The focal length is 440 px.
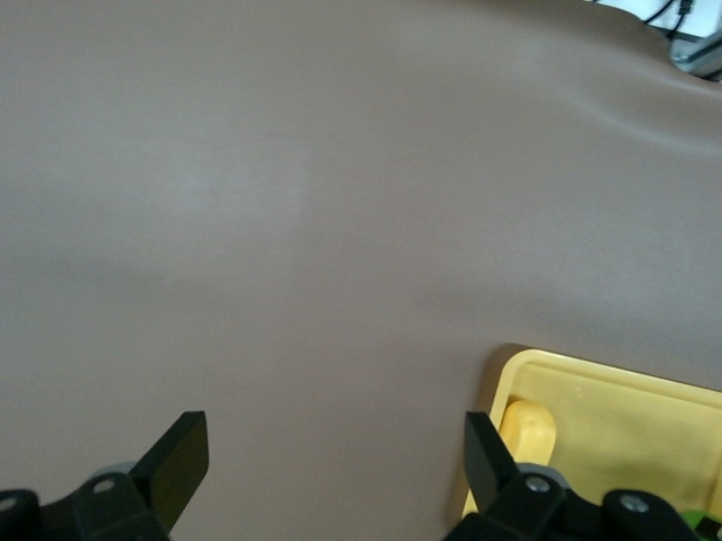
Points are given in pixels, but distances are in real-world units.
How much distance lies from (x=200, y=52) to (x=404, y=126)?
0.242 metres

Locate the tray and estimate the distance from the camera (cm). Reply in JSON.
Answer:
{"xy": [632, 395], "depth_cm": 50.6}

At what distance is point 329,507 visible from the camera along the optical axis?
0.524 metres

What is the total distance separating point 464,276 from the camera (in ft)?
1.629

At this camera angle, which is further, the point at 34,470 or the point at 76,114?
the point at 34,470

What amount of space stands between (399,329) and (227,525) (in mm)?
322

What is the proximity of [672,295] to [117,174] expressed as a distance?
2.129 feet

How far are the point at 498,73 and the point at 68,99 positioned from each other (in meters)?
0.485

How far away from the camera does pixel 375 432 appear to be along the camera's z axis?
1.690 ft

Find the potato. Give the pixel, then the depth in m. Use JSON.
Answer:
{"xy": [528, 428], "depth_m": 0.474}

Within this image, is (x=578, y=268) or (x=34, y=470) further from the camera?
(x=34, y=470)

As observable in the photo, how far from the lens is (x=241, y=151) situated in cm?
49.2

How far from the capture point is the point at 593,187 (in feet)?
1.585

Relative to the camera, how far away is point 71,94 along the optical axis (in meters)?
0.493

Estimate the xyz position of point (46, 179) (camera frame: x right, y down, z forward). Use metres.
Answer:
(-0.369, -0.111, 0.504)

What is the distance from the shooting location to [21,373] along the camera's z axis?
1.717 feet

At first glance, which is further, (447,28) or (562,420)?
(562,420)

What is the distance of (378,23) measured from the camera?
47.6cm

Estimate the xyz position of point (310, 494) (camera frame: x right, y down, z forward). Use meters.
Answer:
(-0.065, 0.264, 0.523)
